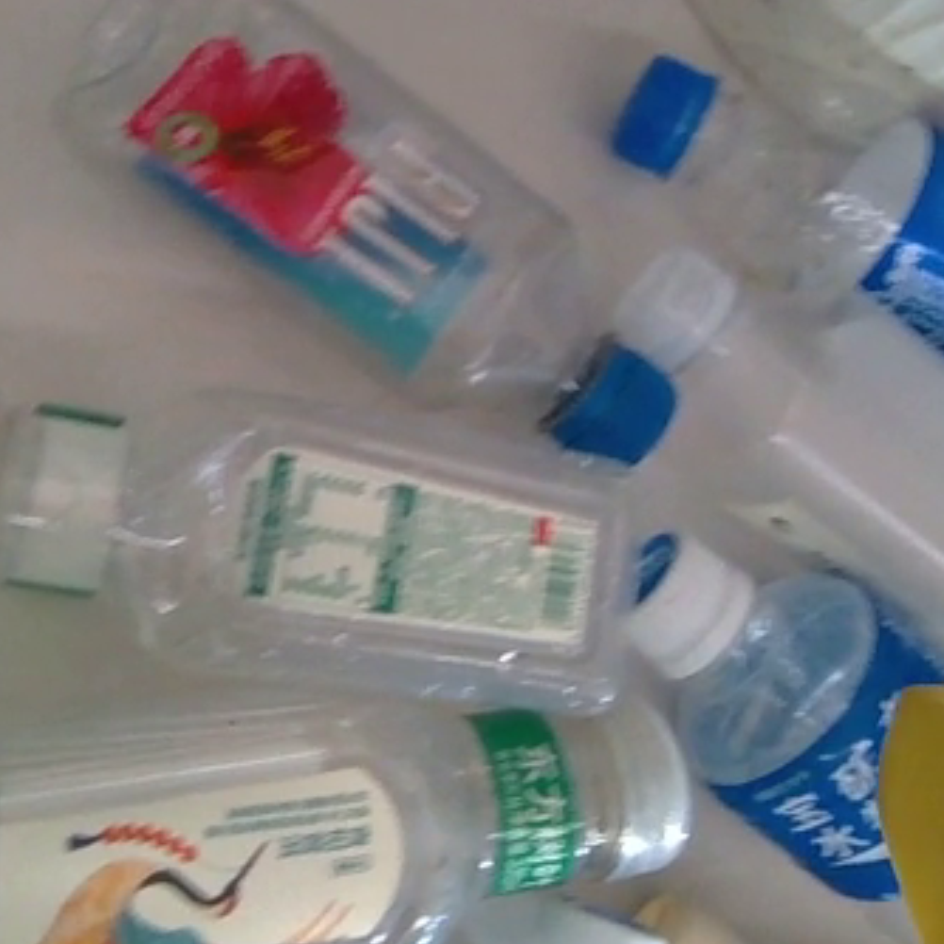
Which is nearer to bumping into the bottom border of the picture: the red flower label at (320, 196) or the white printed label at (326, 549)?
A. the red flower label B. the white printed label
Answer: B. the white printed label
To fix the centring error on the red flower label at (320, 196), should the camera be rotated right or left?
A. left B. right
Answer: A. left
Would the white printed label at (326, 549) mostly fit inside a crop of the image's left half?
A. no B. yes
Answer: B. yes
